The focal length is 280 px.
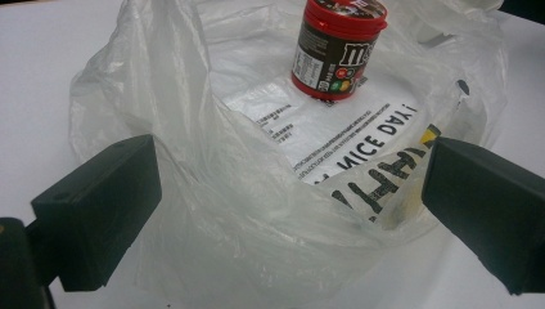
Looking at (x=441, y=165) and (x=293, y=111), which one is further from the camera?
(x=293, y=111)

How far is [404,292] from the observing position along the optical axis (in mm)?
150

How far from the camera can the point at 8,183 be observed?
0.531ft

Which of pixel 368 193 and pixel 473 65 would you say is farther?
pixel 473 65

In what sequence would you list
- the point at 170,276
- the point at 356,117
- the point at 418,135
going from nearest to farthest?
the point at 170,276, the point at 418,135, the point at 356,117

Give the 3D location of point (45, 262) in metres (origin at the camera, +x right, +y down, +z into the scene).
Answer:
(-0.046, 0.022, 0.056)

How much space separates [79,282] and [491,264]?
0.094m

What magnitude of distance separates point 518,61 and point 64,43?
1.798 ft

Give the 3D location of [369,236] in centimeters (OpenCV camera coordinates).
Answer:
(3.8, 3.2, 10.9)

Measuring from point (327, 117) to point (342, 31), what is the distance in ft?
0.223

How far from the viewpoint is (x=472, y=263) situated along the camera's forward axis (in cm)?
16.7

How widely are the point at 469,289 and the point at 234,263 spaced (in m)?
0.138

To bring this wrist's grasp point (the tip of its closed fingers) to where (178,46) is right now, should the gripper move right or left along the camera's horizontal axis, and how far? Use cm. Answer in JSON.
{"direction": "left", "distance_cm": 4.9}

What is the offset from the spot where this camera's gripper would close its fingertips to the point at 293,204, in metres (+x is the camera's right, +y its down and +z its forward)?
(0.000, 0.021, 0.018)

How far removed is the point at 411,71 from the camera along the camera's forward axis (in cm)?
27.4

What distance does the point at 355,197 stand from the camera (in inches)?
5.83

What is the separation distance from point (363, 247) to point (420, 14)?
26.0 centimetres

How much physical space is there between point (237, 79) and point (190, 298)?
19.3 centimetres

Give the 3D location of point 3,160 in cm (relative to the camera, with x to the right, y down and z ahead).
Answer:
(-16.7, 0.3, 17.2)

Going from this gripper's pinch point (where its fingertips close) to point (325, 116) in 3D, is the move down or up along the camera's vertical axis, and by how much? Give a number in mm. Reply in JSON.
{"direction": "up", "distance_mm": 35}

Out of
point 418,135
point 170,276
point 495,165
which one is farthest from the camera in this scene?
point 418,135

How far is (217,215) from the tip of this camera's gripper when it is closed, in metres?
0.039

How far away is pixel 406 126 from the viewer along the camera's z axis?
9.55 inches

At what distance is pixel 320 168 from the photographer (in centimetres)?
20.0

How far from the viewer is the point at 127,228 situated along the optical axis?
7.3 cm

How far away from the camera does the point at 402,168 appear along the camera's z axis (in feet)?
0.543
